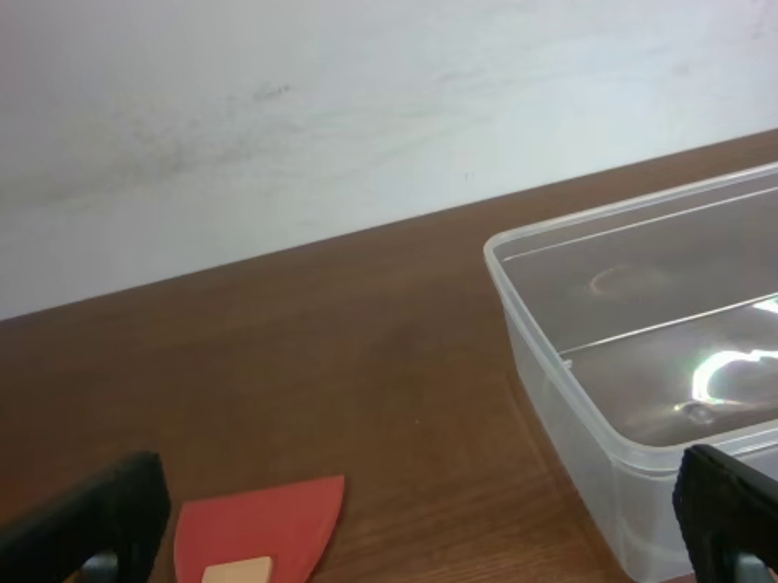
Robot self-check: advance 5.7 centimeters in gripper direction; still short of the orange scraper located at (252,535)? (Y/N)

Y

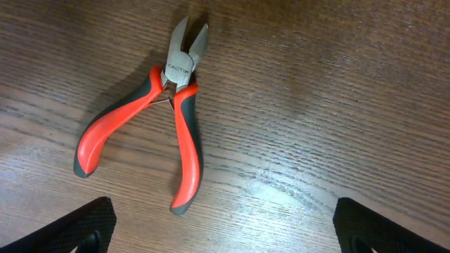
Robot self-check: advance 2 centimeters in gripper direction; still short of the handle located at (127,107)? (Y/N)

Y

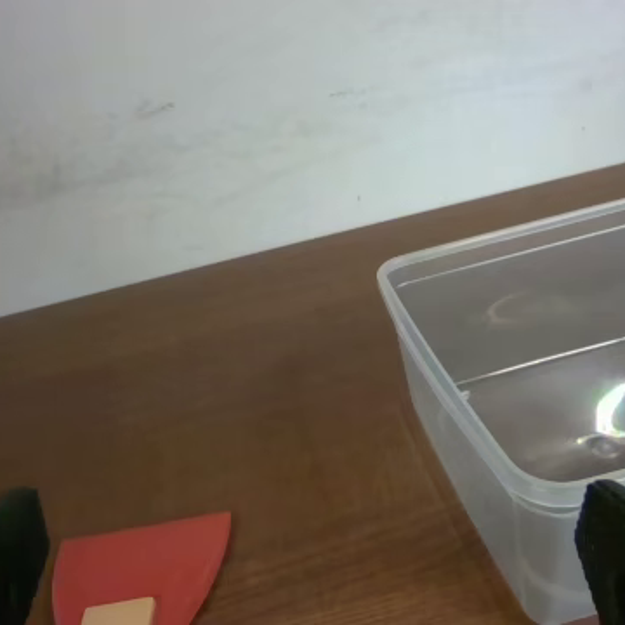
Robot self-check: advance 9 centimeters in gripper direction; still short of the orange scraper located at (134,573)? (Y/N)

Y

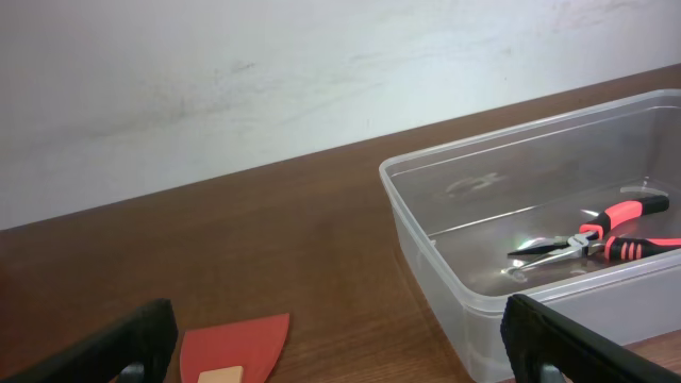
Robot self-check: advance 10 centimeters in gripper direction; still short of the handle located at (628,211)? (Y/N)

Y

